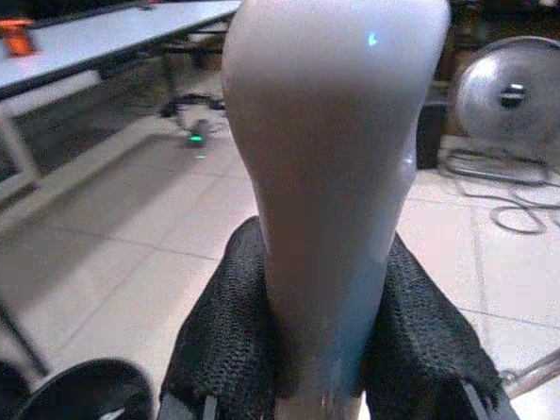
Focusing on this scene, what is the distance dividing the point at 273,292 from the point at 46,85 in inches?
35.26

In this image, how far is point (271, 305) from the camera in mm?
62

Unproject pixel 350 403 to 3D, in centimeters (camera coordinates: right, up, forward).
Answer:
(1.4, -3.8, 7.5)

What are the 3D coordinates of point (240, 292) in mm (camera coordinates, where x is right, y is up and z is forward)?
(-7, -14, 65)

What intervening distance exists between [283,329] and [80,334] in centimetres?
110.8

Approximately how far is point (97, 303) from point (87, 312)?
1.44 inches

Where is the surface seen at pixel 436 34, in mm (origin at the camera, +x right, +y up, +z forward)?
(25, 28, 62)

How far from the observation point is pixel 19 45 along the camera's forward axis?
939 mm

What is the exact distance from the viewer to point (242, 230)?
0.270 feet

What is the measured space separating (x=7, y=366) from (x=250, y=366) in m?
1.028

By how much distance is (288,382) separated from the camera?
0.222 ft

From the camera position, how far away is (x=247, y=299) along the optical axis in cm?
6.4

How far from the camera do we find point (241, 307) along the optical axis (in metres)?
0.063

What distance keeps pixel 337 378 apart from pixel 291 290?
21 millimetres

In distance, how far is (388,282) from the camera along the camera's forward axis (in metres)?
0.068

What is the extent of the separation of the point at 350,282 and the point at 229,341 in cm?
2.0

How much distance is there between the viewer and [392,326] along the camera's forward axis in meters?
0.063

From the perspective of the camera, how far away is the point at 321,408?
0.073m
